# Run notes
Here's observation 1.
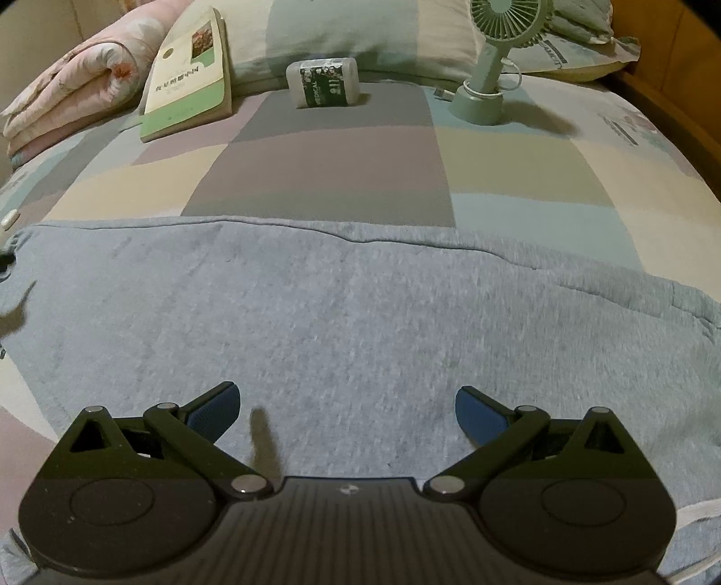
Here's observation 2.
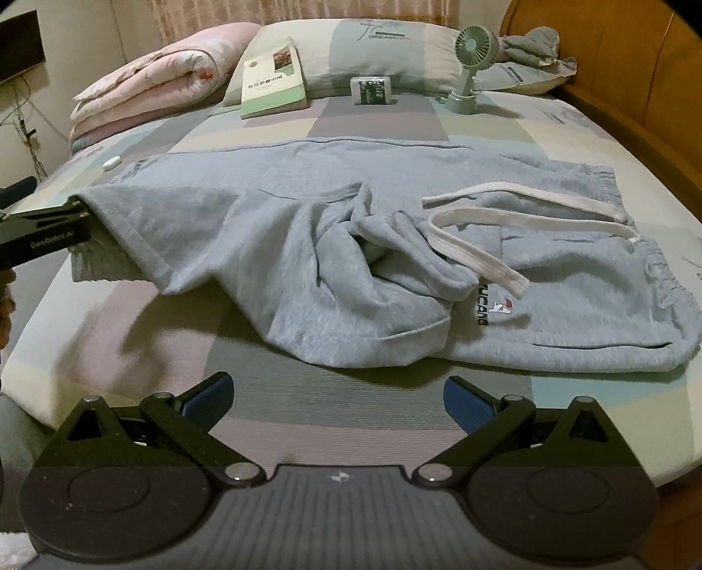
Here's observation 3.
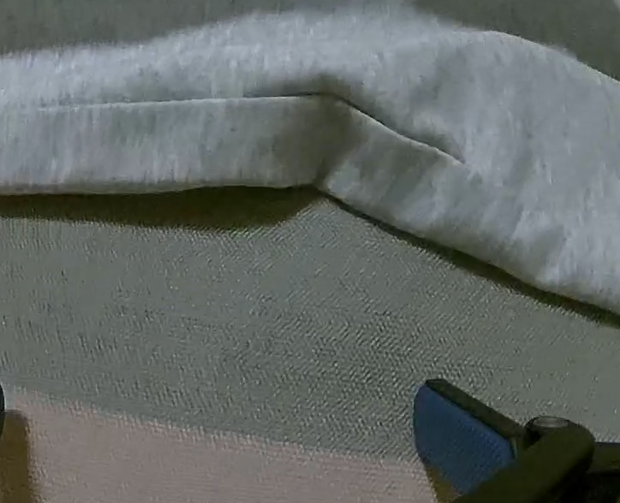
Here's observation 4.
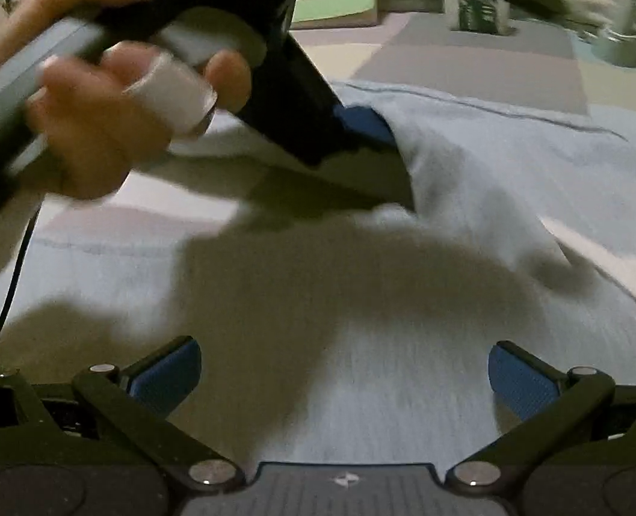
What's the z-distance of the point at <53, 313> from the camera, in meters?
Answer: 0.246 meters
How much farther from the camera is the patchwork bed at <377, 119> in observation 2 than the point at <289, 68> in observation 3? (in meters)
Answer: 0.396 meters
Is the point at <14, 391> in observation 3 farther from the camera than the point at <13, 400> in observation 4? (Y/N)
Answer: Y
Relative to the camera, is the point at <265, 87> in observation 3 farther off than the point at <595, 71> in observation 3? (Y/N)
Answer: N
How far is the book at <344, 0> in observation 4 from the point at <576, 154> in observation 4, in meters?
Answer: 0.482 meters
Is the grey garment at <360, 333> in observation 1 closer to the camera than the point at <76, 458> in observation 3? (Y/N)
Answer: N
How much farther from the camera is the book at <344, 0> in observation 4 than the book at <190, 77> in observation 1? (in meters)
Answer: 0.196 meters
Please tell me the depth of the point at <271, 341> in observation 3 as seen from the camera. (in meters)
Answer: 0.161 meters
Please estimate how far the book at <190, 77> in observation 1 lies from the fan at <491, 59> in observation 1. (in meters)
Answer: 0.459 meters
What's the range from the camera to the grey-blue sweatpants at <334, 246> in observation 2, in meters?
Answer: 0.217 meters
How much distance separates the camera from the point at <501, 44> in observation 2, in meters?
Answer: 0.715 meters
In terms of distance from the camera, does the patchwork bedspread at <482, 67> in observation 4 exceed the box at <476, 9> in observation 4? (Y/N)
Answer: N
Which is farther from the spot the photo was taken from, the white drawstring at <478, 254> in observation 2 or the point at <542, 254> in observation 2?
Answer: the point at <542, 254> in observation 2
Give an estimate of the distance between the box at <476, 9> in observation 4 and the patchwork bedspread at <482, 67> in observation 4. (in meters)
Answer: 0.141 meters
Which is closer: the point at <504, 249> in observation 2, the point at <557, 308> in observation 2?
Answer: the point at <557, 308> in observation 2
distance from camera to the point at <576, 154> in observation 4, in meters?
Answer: 0.276 meters
